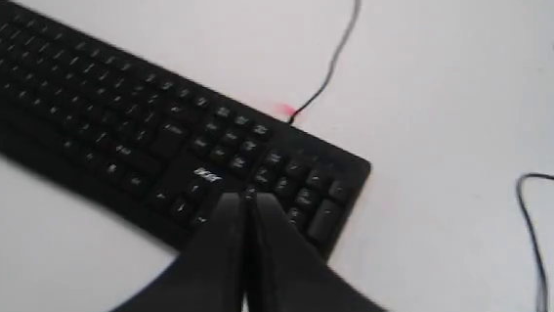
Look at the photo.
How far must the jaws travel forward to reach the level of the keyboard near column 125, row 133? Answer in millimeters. 288
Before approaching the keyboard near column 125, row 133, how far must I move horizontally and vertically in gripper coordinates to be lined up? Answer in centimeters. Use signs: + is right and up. -9.8, -8.4
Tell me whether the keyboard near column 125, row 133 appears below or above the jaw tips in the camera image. above
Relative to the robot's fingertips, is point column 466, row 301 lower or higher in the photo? lower
